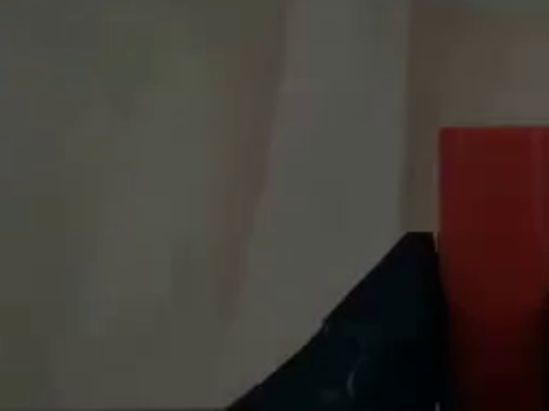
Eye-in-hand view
Query: Would the red block at (497, 267) be more than 200 millimeters from the camera in this shot?
Result: no
Query: the depth at point (405, 322)? Reply in plain English.
Result: That's 74 millimeters.
Query: What's the distance to point (235, 20) from the camera position? Reply in plain English.
Result: Somewhere near 268 millimeters.
Query: Measure how far point (405, 322) and point (235, 20) are from each other. Reply in plain English.
Result: About 211 millimeters, straight-line.
